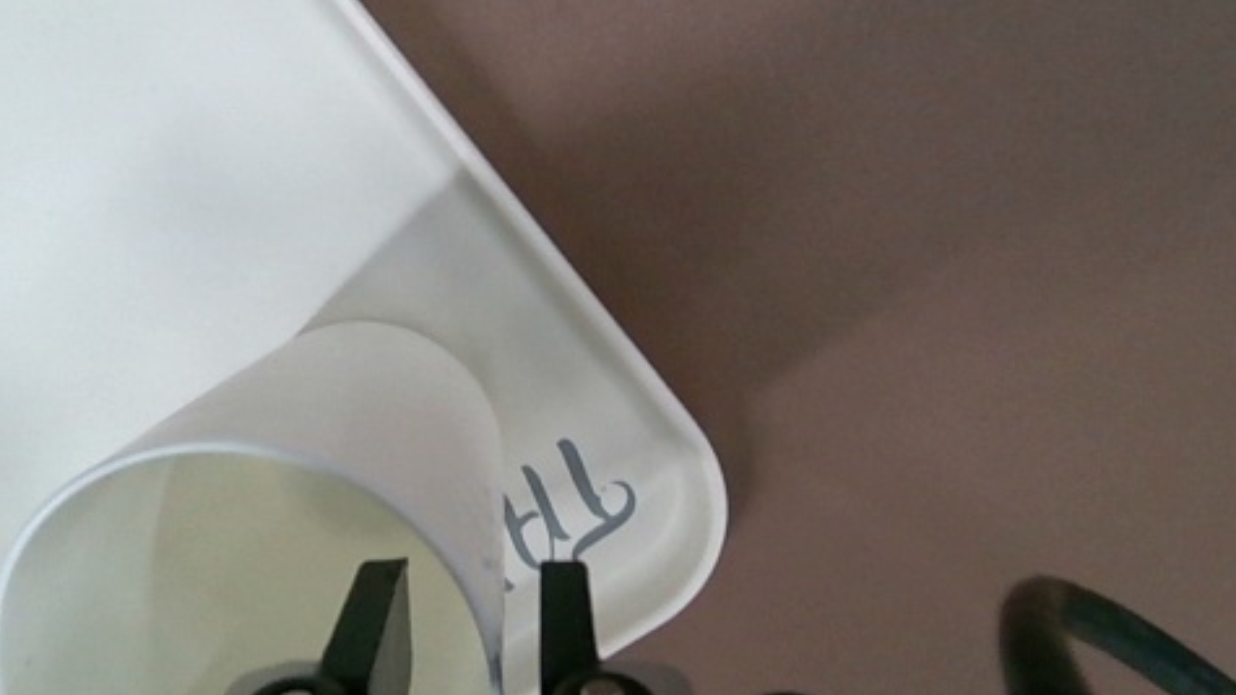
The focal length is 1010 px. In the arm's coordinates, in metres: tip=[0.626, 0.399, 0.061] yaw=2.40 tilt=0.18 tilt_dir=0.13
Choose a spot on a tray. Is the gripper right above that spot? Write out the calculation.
Tray: at (40, 141)
Spot straight below the gripper: (499, 511)
Offset right in the picture ≈ -0.099 m
Offset up in the picture ≈ 0.069 m
Picture right, in the arm's axes = (cos(yaw), sin(yaw)) = (cos(2.40), sin(2.40)) = (-0.737, 0.675)
Picture up, in the arm's axes = (-sin(yaw), cos(yaw)) = (-0.675, -0.737)
Move = offset right × picture right + offset up × picture up = -0.099 × (-0.737, 0.675) + 0.069 × (-0.675, -0.737) = (0.026, -0.118) m
Target = tip + move = (0.626, 0.399) + (0.026, -0.118) = (0.652, 0.281) m
Distance to move = √(0.026² + (-0.118)²) = 0.121 m
Lined up (within 0.02 m)? 0.121 ≥ 0.02, so no
